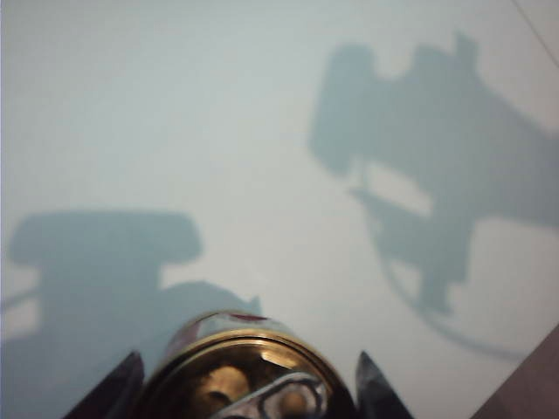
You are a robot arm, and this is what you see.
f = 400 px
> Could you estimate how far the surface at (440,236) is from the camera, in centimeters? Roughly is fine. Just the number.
25
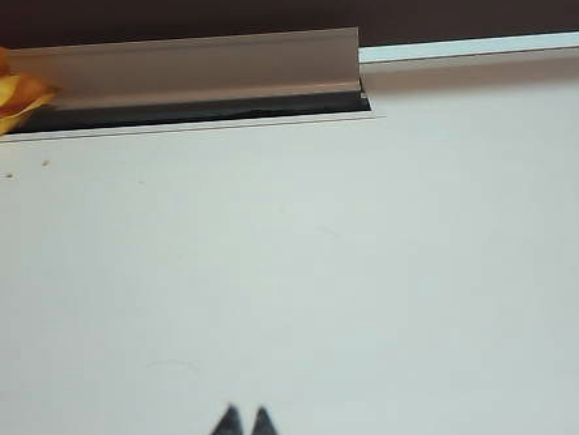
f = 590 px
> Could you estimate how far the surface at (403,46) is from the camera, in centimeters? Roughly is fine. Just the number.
67
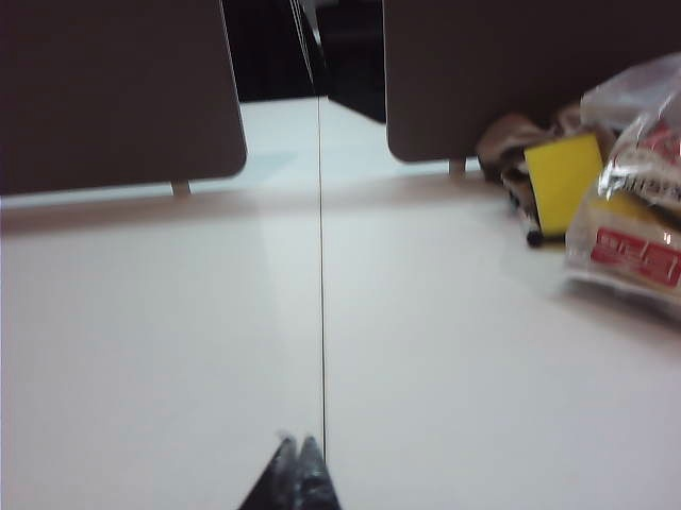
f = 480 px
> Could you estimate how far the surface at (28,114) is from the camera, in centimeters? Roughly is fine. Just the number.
61
